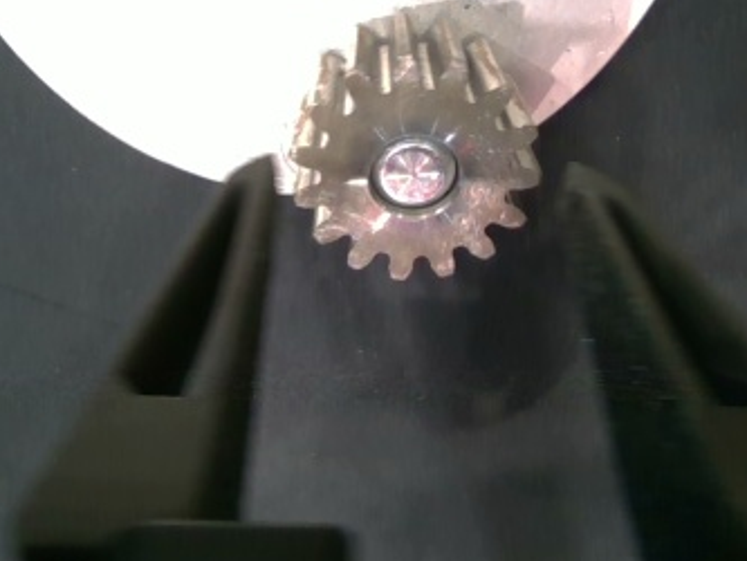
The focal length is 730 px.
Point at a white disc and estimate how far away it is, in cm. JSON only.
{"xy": [90, 50], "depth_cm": 14.1}
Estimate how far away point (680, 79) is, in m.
0.15
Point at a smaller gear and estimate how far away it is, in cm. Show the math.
Location: (413, 171)
Edge pixels: (300, 203), (514, 96)
Size in pixels = √((514 − 300)² + (203 − 96)²) = 239 px
Physical size ≈ 3.7 cm
Depth = focal length × physical size / size in pixels = 730 × 3.7 / 239 = 11.3 cm
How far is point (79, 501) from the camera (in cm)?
6.7
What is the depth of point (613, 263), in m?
0.10
